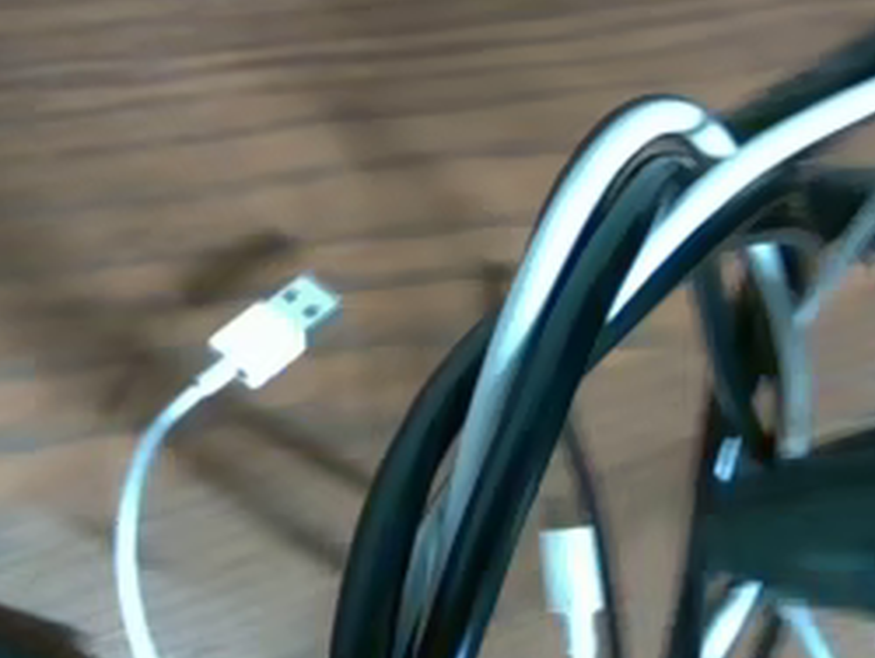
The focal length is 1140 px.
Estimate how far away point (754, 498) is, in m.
0.126
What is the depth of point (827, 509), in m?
0.119
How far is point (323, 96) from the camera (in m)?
0.266
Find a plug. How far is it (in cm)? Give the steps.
Location: (257, 344)
Opposite edges: (224, 369), (328, 291)
Apparent size = sqrt((328 - 224)^2 + (369 - 291)^2) = 130 px
True size: about 3.0 cm
Distance = focal length * true size / apparent size = 1140 * 3.0 / 130 = 26.3 cm
